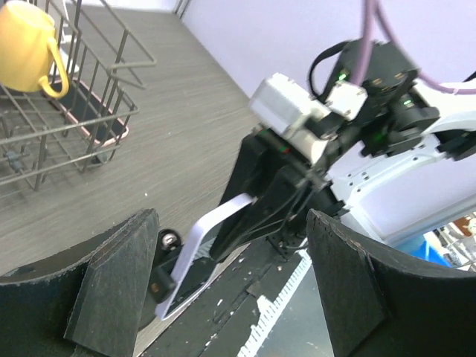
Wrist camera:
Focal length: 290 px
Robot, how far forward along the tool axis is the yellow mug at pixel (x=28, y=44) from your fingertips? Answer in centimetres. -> 31.0
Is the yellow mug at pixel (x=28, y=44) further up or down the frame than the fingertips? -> Up
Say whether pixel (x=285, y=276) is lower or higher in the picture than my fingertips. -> Lower
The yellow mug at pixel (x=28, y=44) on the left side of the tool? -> Yes
